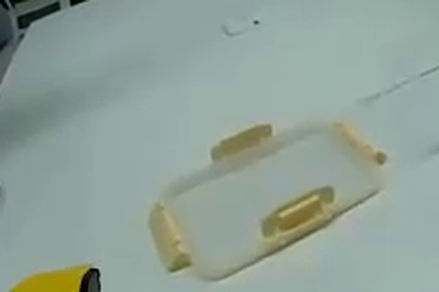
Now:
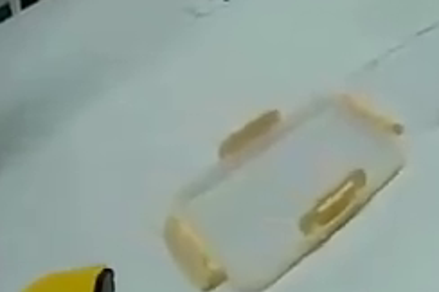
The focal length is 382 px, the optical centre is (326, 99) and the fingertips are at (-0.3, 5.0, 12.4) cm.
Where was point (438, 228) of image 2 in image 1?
[396, 252]
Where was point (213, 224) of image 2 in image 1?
[191, 216]
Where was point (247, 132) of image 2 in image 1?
[238, 140]
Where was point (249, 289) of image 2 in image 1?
[209, 276]
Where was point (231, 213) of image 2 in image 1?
[210, 209]
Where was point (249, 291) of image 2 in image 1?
[209, 278]
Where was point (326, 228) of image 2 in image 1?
[288, 234]
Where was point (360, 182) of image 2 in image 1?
[328, 198]
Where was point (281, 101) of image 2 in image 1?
[277, 120]
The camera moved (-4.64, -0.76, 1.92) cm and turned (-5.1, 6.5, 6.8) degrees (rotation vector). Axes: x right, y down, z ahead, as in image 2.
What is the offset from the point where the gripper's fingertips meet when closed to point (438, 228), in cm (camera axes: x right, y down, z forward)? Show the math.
Match in image 1: (396, 252)
Lens distortion: large, but it has little effect on this depth
Without the rotation = (396, 252) rotated by (5.1, -6.5, -6.8) degrees = (365, 205)
Shift in x = 365 − 438 = -73 px
Pixels from centre = 365 − 326 = 39 px
Depth = (focal length × move right − pixels from centre × move ahead) / shift = (382 × (-4.64) − 39 × 1.92) / (-73) = (-1772.48 − 74.88) / (-73) = -1847.36 / (-73) = 25.3 cm
Right of the camera ≈ 7.9 cm
Down from the camera ≈ 9.1 cm
From the fingertips = (right, down, depth) − fingertips = (7.9, 9.1, 25.3) − (-0.3, 5.0, 12.4) = (8.2, 4.1, 12.9) cm
Between the fingers? no
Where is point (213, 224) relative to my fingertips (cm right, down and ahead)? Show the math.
Match in image 1: (191, 216)
Lens distortion: large, but it has little effect on this depth
Without the rotation = (191, 216) rotated by (5.1, -6.5, -6.8) degrees = (158, 202)
Shift in x = 158 − 213 = -55 px
Pixels from centre = 158 − 326 = -168 px
Depth = (focal length × move right − pixels from centre × move ahead) / shift = (382 × (-4.64) − (-168) × 1.92) / (-55) = (-1772.48 − (-322.56)) / (-55) = -1449.92 / (-55) = 26.4 cm
Right of the camera ≈ -8.4 cm
Down from the camera ≈ 9.2 cm
From the fingertips = (right, down, depth) − fingertips = (-8.4, 9.2, 26.4) − (-0.3, 5.0, 12.4) = (-8.1, 4.2, 14.0) cm
Between the fingers? no
